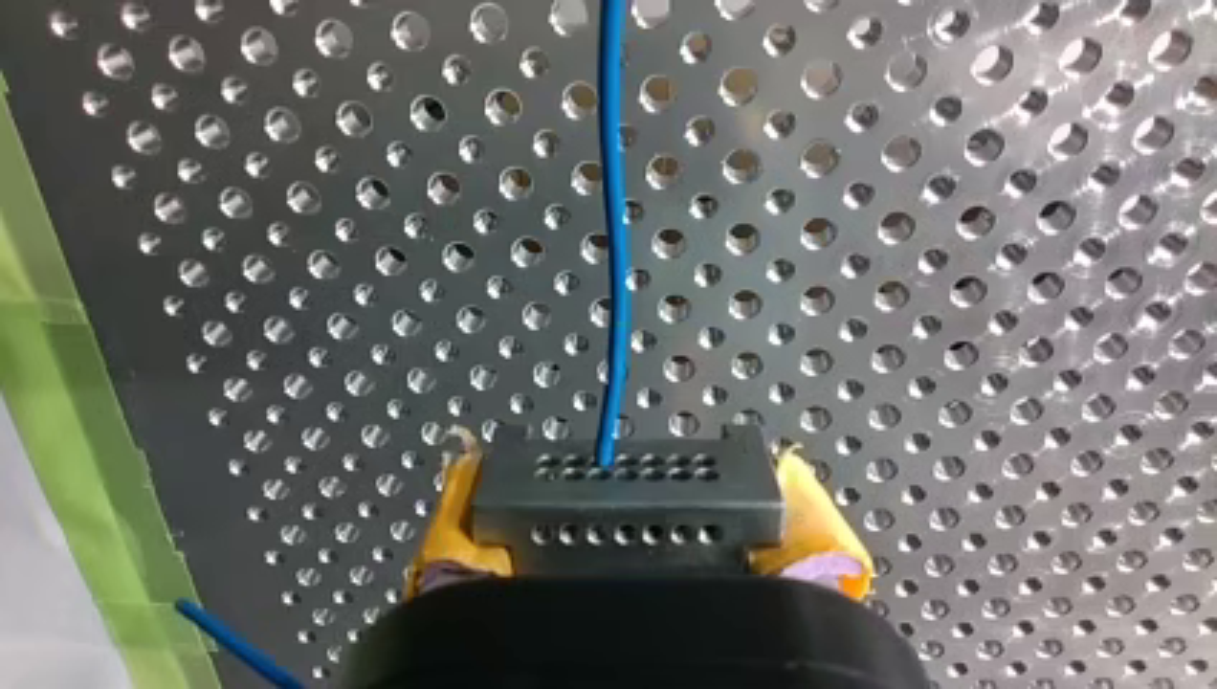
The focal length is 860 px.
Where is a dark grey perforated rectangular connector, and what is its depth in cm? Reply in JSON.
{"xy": [664, 512], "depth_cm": 11.1}
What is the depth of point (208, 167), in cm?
23.8
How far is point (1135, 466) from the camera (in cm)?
26.3
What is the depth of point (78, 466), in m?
0.297
